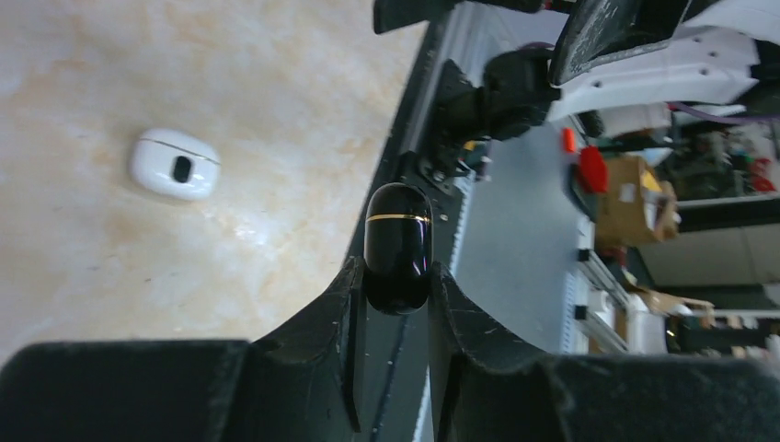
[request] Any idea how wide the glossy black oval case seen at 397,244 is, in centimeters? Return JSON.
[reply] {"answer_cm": 2.1}
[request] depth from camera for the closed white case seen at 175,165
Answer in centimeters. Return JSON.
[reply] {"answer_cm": 26.6}
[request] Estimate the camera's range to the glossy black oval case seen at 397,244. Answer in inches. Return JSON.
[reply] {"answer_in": 4.8}
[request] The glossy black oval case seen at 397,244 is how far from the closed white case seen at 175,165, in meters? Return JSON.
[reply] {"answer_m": 0.213}
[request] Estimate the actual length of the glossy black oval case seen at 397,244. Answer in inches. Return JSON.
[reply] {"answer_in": 1.6}
